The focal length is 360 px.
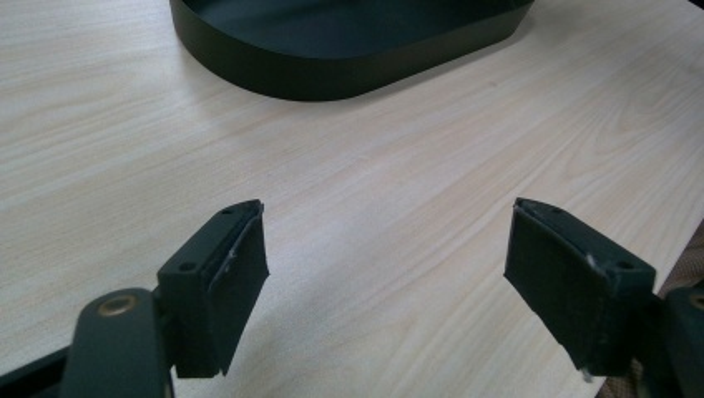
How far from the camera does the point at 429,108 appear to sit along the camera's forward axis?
8.68 inches

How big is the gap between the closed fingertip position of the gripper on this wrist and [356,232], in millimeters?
53

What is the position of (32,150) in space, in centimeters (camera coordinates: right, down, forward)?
(-13.6, -2.1, 15.2)

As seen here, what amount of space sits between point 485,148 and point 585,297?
0.503ft

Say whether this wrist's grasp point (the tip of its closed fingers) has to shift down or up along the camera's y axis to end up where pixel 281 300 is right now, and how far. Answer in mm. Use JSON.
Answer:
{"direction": "down", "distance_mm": 33}

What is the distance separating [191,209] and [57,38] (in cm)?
12.6

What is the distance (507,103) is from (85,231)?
244 mm

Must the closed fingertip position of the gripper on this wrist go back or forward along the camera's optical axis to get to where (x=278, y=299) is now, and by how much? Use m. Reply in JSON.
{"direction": "forward", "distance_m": 0.028}

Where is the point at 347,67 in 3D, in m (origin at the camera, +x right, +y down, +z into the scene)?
(-0.002, -0.069, 0.189)

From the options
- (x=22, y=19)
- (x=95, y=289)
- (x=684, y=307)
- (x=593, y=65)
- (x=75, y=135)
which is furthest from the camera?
(x=593, y=65)

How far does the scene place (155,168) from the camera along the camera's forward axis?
0.524 feet

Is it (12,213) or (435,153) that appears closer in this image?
(12,213)

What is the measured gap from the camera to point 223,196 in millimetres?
160

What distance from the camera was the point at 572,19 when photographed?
1.095 feet

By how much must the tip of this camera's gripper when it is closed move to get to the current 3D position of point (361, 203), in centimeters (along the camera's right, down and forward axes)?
(-0.5, -0.6, 6.0)

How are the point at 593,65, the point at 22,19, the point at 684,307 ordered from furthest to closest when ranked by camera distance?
the point at 593,65
the point at 22,19
the point at 684,307

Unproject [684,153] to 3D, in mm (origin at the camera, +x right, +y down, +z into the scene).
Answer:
(238, -33, 256)

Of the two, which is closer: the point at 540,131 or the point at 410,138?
the point at 410,138

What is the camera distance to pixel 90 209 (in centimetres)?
14.4

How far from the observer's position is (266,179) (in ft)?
0.56

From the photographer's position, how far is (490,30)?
0.843ft

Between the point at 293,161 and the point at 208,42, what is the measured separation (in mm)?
75

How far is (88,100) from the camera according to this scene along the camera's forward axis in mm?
170

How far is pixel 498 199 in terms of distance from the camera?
7.63 inches

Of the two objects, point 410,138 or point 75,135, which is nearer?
point 75,135

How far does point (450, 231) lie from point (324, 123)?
0.09 m

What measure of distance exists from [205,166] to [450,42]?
0.17 meters
